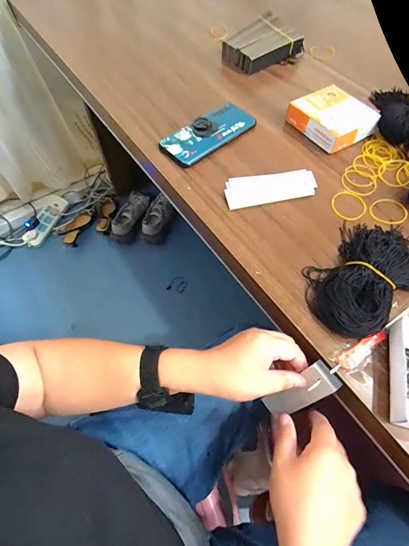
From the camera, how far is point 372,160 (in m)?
0.485

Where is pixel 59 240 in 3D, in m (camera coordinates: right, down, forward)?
(-0.600, -0.133, 1.292)

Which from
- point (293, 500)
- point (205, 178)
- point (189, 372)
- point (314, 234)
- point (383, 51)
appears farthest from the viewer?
point (383, 51)

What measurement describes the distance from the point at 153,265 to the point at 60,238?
0.396m

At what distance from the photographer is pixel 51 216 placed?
4.334 ft

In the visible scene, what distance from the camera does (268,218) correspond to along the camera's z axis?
43.6 cm

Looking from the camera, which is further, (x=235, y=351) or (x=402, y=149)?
(x=402, y=149)

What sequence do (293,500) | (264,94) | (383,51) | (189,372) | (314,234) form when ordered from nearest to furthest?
(293,500)
(189,372)
(314,234)
(264,94)
(383,51)

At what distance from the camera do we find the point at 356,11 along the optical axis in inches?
39.54

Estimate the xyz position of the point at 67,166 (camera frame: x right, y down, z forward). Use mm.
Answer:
(-636, -490, 1448)

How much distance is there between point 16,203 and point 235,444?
129.7cm

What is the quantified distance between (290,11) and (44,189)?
3.702 feet

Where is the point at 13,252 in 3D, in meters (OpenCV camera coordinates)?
(-0.770, -0.084, 1.260)

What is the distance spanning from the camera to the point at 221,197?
45.6 centimetres

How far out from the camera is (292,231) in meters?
0.423

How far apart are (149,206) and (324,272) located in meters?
1.041

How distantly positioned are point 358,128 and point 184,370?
0.441 meters

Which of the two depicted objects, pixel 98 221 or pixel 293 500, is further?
pixel 98 221

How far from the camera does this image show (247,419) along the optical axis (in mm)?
458

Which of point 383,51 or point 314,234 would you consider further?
point 383,51

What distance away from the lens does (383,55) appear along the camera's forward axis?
3.607 ft

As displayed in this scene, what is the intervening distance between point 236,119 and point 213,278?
0.763m

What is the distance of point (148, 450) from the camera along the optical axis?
0.415 m
